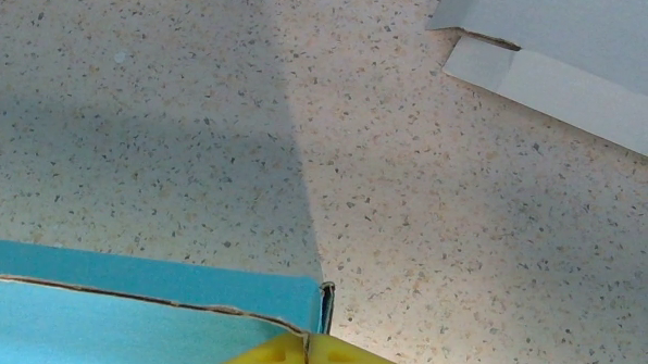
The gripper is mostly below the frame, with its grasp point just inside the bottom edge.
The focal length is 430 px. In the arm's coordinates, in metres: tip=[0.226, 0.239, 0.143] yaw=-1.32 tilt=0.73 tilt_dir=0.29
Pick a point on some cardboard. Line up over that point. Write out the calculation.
Cardboard: at (562, 50)
Going straight down, the gripper lands at: (317, 335)
Error right in the image ≈ 0.136 m
Error up in the image ≈ 0.145 m
Image right, in the arm's axes = (cos(yaw), sin(yaw)) = (cos(-1.32), sin(-1.32)) = (0.248, -0.969)
Image up, in the arm's axes = (-sin(yaw), cos(yaw)) = (0.969, 0.248)
Move = error right * image right + error up * image up = 0.136 * (0.248, -0.969) + 0.145 * (0.969, 0.248) = (0.174, -0.096) m
Goal = tip + move = (0.226, 0.239) + (0.174, -0.096) = (0.400, 0.143) m
Distance to move = sqrt(0.174^2 + (-0.096)^2) = 0.199 m
Lined up already (within 0.02 m)? 0.199 >= 0.02, so no
